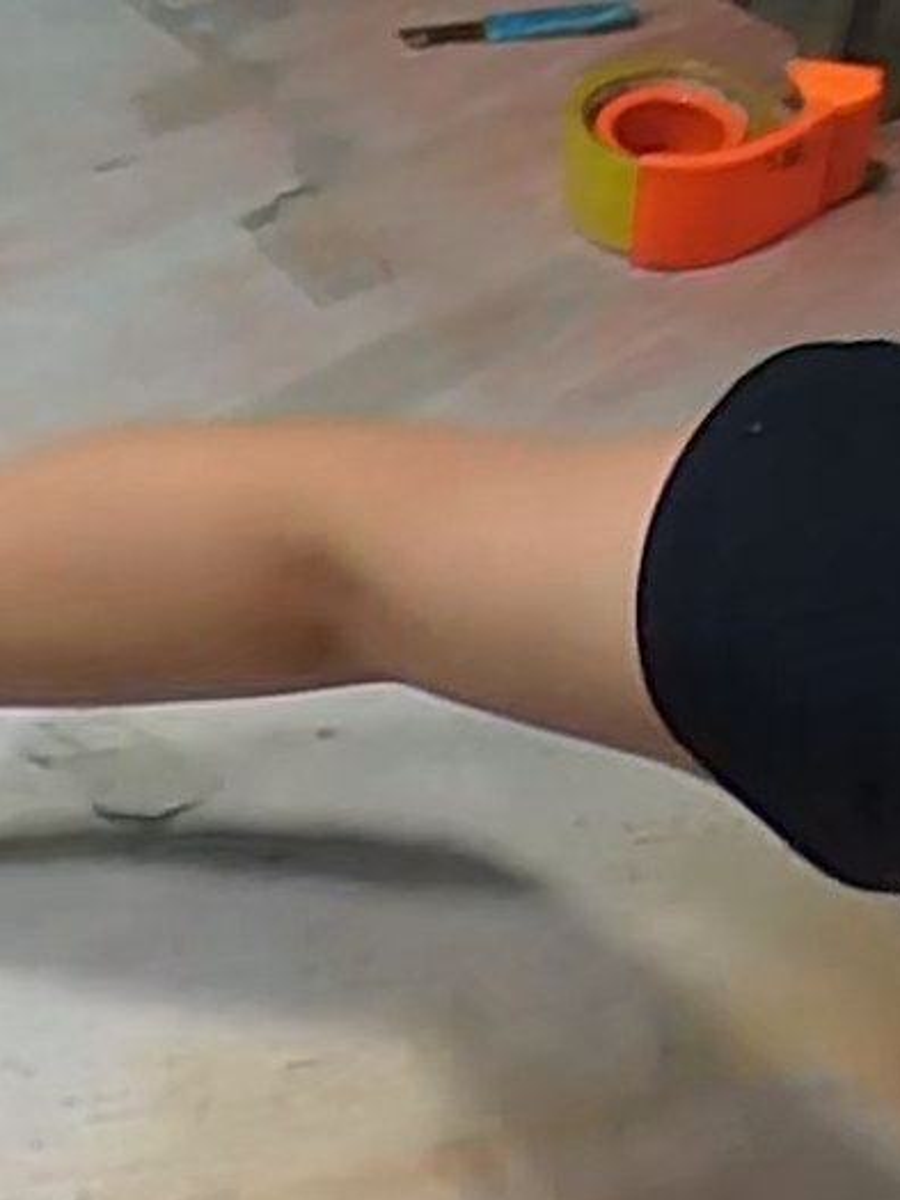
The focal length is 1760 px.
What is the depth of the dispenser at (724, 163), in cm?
85.8
